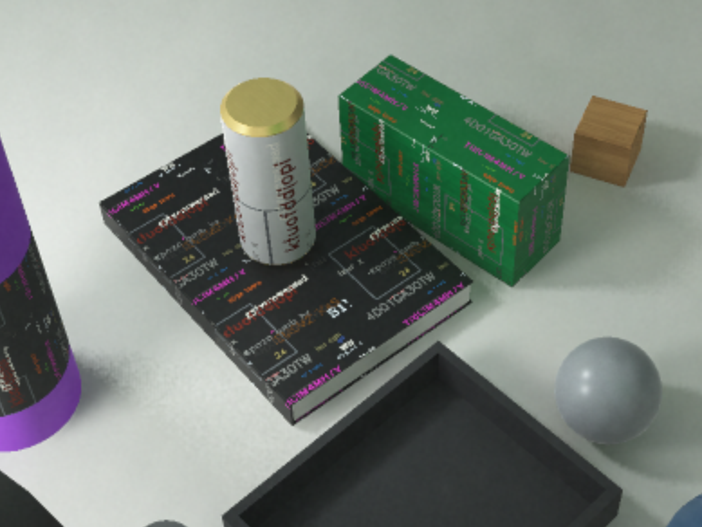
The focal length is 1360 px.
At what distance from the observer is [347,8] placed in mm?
1156

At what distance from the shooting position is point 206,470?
87.3cm

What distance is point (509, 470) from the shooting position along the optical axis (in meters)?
0.859

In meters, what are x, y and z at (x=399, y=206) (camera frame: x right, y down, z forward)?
(0.036, -0.042, 0.992)

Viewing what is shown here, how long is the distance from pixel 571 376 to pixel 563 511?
8.4cm

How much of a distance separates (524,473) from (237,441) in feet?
0.610

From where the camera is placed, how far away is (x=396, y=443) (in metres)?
0.875

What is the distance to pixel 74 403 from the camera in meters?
0.903

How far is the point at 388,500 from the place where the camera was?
2.786ft

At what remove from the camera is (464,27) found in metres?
1.134

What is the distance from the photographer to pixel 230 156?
0.876 m

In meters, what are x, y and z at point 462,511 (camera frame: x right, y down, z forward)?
(0.069, 0.154, 0.842)

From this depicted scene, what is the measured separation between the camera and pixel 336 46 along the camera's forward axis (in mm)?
1125

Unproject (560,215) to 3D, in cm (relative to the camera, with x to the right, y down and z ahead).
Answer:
(14.8, -3.4, 95.5)
